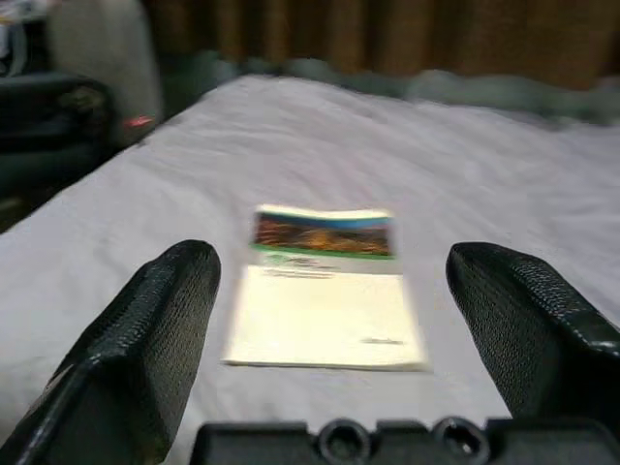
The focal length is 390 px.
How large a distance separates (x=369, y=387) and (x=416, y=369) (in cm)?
5.1

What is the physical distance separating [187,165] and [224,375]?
1.475 feet

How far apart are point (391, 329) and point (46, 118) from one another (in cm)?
98.8

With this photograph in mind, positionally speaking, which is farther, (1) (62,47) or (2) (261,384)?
(1) (62,47)

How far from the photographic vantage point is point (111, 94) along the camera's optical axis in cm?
83.6

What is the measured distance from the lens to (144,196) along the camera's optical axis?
60.4 cm

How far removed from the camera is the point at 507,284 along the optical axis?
0.245 feet

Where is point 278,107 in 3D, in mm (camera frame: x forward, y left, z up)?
(945, 76, 294)

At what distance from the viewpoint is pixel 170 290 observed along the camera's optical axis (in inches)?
2.79

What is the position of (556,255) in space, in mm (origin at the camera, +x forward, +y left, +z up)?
(538, -339, -36)

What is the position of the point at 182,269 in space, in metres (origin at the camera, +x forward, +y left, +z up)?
(0.078, 0.025, -0.008)

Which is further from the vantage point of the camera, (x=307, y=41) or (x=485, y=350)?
(x=307, y=41)

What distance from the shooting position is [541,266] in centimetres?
7.6

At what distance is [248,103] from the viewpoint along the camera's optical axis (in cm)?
96.1

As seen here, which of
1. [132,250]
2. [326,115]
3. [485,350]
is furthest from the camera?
[326,115]

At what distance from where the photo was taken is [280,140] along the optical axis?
81.1cm

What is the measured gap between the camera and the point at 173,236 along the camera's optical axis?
0.522 metres

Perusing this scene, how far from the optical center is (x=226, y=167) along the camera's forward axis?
2.301 feet

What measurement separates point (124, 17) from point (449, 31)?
724 mm

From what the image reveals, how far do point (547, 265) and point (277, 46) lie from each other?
1031 millimetres

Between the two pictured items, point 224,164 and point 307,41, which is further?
point 307,41

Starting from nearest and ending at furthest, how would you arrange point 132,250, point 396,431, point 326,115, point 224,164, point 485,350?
point 396,431
point 485,350
point 132,250
point 224,164
point 326,115

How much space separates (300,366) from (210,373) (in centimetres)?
8.5
